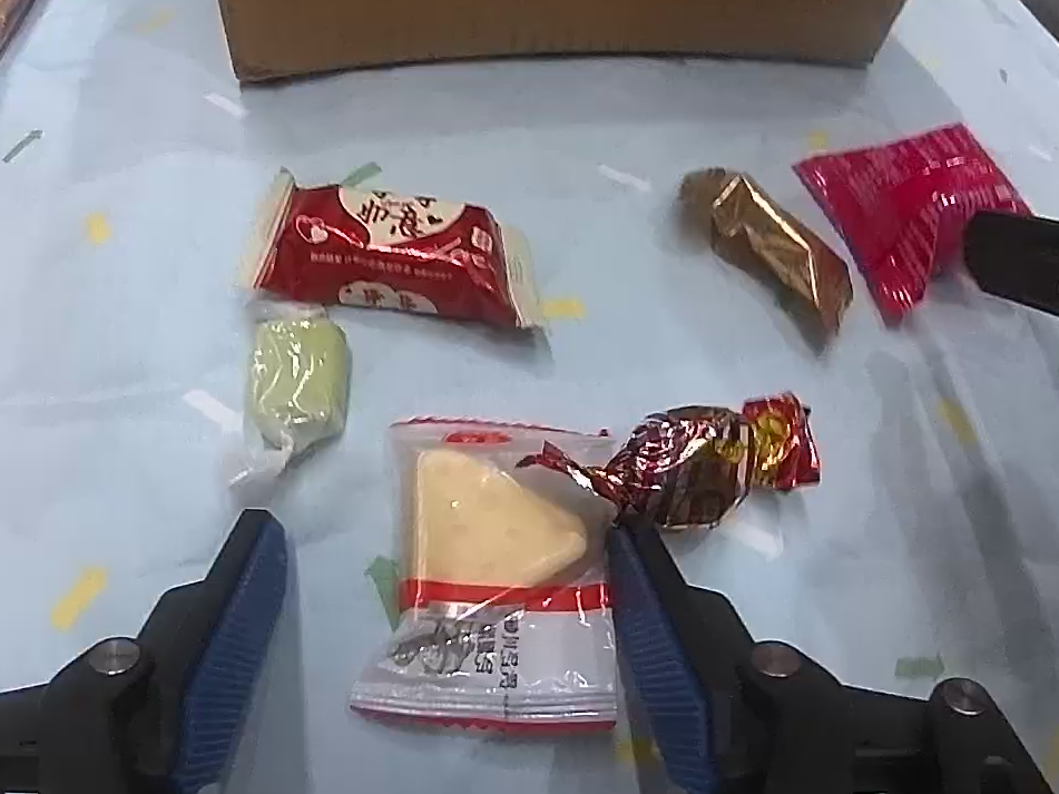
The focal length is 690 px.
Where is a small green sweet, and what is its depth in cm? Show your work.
Position in the image: (300, 352)
Opposite edges: (248, 378), (347, 385)
Size in the image = sqrt((347 - 248)^2 + (385 - 378)^2) = 99 px
Physical size: about 2.0 cm
Depth = focal length * physical size / size in the image = 690 * 2.0 / 99 = 13.9 cm
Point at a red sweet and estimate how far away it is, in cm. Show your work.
Position in the image: (325, 246)
Opposite edges: (256, 229), (531, 279)
Size in the image = sqrt((531 - 256)^2 + (279 - 229)^2) = 280 px
Physical size: about 6.1 cm
Depth = focal length * physical size / size in the image = 690 * 6.1 / 280 = 15.0 cm
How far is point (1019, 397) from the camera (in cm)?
14.3
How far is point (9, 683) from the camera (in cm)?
10.4
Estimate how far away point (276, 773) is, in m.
0.101
